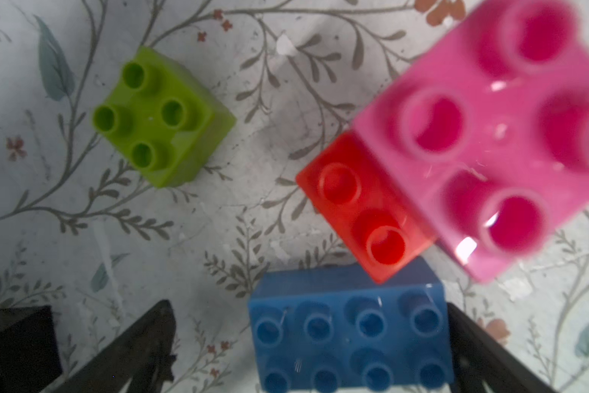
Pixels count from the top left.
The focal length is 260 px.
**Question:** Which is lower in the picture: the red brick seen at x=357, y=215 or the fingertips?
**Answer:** The fingertips

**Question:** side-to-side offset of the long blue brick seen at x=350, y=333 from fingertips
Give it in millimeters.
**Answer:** Right by 12 mm

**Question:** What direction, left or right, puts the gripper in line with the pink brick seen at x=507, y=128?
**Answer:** Right

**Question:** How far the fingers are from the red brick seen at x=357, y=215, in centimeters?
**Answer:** 5.5 cm

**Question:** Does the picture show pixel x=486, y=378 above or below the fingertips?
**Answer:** Below

